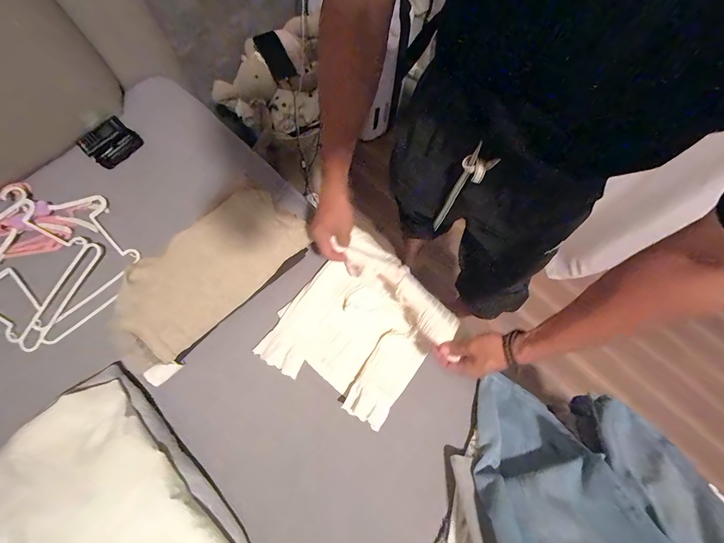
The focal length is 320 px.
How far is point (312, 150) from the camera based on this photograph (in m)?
1.133

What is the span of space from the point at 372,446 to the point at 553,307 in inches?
51.20

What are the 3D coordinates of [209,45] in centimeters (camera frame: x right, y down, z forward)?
(-48.5, -71.8, 102.8)

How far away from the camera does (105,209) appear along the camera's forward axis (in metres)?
0.734

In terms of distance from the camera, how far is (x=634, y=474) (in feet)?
1.730

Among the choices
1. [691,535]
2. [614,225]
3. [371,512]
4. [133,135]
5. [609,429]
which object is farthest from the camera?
[614,225]

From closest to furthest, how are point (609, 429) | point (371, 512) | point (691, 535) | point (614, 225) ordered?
point (691, 535) → point (609, 429) → point (371, 512) → point (614, 225)

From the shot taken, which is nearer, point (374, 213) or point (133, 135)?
point (133, 135)

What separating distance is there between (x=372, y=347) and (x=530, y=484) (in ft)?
1.138

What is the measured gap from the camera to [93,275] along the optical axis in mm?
682

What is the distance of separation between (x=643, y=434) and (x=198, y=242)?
37.67 inches

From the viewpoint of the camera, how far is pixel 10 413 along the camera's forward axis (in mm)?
701

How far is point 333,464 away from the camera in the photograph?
760 millimetres

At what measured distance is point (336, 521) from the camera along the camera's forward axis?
0.704m

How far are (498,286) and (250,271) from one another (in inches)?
21.04

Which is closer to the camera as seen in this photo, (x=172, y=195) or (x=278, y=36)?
(x=278, y=36)

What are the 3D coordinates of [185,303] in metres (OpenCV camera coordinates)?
(-0.326, 0.059, 0.598)

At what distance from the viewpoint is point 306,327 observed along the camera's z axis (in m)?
0.675

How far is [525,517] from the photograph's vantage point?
1.601 ft

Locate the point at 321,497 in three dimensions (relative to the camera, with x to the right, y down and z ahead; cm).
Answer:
(-9.1, 50.9, 72.8)

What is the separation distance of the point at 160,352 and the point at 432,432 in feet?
1.889

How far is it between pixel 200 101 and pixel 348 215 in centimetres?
87.1

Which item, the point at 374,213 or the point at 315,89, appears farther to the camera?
the point at 374,213
